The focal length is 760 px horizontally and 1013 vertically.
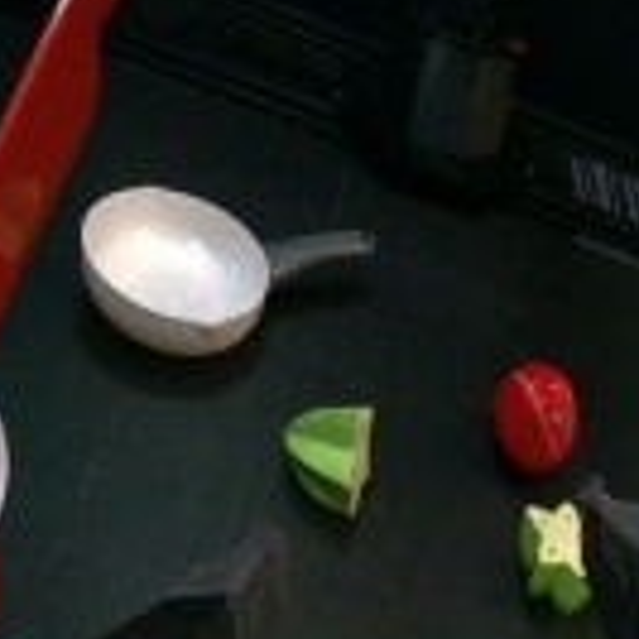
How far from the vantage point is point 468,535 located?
0.452m

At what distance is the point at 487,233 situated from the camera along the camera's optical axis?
700 mm

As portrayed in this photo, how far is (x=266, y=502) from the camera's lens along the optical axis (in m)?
0.439

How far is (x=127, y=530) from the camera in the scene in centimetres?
40.4

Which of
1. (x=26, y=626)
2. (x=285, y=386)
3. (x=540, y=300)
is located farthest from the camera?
(x=540, y=300)

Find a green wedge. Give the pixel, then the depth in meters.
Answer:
(333, 458), 0.429 meters

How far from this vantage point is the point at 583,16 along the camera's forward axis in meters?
0.876

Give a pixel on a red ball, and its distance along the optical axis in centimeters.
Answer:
(530, 420), 47.4 centimeters

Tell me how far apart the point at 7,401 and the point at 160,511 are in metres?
0.104

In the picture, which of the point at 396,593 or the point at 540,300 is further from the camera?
the point at 540,300

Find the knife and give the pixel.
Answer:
(21, 141)

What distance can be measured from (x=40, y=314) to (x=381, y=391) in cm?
22.2

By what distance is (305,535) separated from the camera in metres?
0.427

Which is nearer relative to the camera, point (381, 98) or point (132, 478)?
point (132, 478)

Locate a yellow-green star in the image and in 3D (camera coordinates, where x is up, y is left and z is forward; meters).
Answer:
(554, 554), at (-0.101, -0.135, 0.412)

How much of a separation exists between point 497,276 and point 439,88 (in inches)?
6.10

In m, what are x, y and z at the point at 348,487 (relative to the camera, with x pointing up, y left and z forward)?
(-0.071, -0.016, 0.420)

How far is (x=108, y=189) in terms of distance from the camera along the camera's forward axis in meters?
0.617

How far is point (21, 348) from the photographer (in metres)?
0.481

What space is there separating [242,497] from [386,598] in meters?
0.094

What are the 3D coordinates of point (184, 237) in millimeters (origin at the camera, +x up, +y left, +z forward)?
(43, 96, 576)

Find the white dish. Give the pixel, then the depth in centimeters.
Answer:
(175,266), 56.2 centimeters
